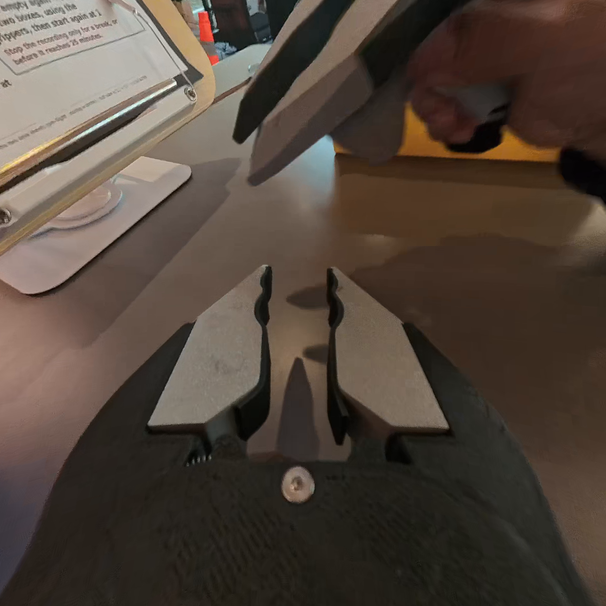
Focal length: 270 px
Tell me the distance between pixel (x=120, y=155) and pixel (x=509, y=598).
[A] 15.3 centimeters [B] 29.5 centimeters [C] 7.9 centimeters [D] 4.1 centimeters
B
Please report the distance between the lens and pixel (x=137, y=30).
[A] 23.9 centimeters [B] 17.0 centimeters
A
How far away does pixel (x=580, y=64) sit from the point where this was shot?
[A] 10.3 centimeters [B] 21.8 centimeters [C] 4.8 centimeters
A
